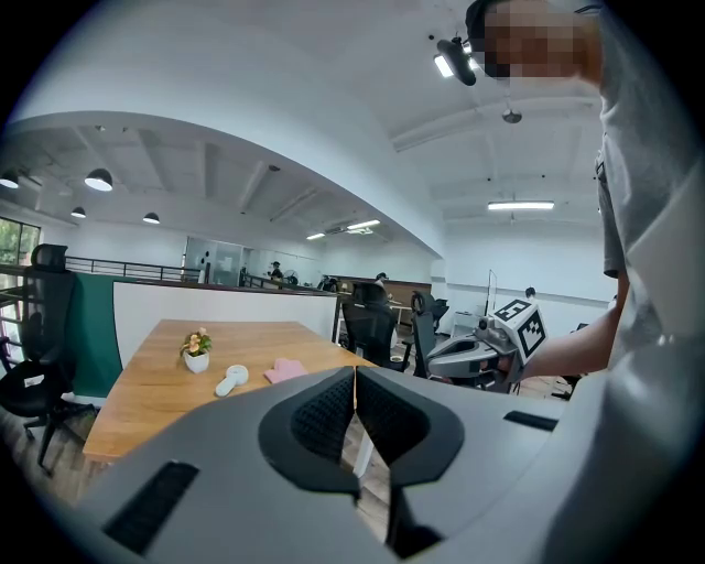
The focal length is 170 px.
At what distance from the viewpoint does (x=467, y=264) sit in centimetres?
370.9

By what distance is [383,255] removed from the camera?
17.287 ft

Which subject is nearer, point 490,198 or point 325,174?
point 325,174

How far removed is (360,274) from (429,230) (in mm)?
2829

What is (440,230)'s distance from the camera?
3.756m

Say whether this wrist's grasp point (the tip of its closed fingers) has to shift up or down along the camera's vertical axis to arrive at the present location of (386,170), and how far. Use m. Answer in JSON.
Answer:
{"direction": "up", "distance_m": 1.760}

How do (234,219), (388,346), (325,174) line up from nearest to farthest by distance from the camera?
(388,346) < (325,174) < (234,219)

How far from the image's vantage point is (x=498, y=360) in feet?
0.581

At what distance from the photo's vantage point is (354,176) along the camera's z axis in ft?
5.739

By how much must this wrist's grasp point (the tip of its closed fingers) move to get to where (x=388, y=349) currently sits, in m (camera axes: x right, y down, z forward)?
(0.275, 0.433, 1.075)

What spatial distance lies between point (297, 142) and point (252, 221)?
17.888 ft

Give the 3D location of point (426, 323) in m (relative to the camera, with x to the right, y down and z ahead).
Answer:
(0.506, 0.254, 1.032)

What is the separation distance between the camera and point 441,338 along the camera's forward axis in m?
3.701

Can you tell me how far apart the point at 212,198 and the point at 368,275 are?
20.230ft

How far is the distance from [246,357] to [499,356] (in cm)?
83.3

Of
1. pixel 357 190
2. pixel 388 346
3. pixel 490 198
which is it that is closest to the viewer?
pixel 388 346

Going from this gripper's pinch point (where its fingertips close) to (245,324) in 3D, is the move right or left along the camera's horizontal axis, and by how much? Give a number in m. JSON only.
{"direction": "left", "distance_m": 0.754}

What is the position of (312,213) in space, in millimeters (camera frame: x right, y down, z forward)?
(-1411, -2662, 5768)

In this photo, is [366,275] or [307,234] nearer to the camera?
[366,275]

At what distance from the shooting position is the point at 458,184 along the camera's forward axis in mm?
2721

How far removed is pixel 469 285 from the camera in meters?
3.649

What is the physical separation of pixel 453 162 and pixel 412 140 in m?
0.847

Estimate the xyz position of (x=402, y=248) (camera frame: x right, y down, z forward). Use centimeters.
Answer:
(160.3, -113.3, 492.5)

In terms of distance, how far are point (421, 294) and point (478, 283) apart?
11.974ft

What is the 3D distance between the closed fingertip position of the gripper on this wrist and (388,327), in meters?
1.078

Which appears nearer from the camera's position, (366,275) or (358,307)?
(358,307)

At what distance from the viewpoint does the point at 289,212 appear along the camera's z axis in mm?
5229
